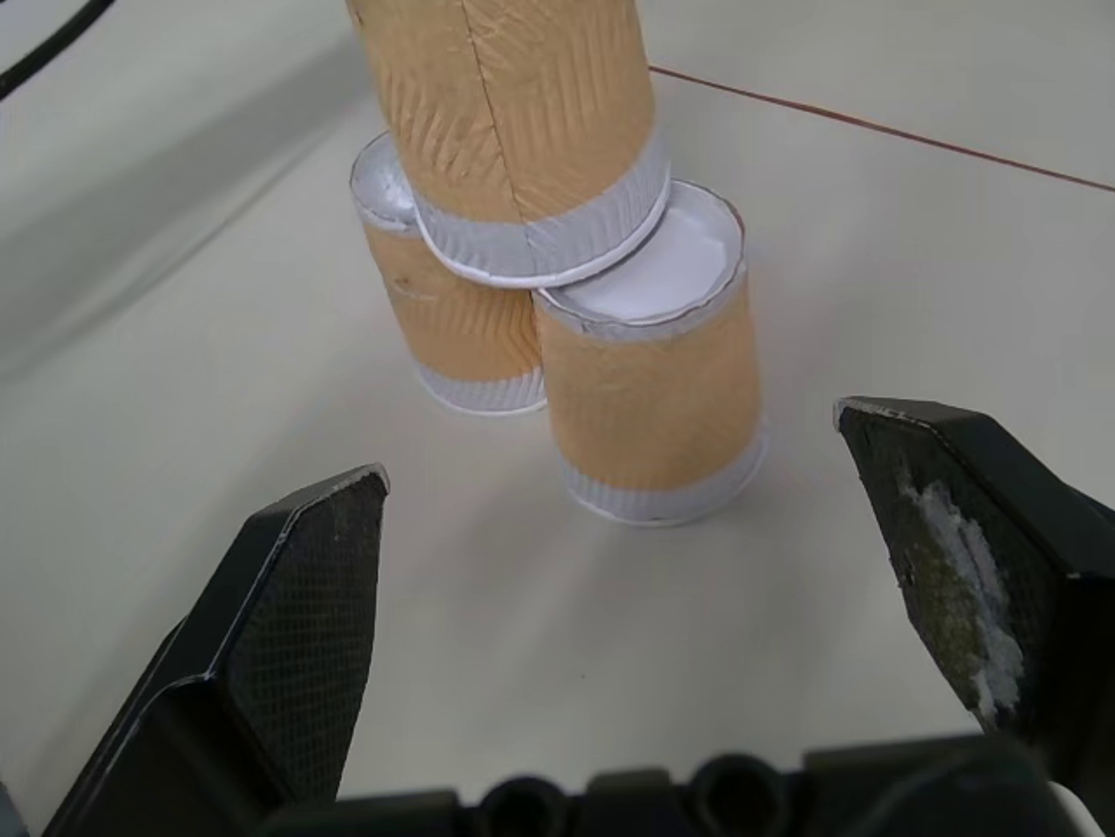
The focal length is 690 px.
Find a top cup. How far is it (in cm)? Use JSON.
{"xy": [516, 103], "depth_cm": 13.8}
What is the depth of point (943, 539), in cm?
7.6
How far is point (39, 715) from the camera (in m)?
0.210
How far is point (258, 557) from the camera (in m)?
0.071
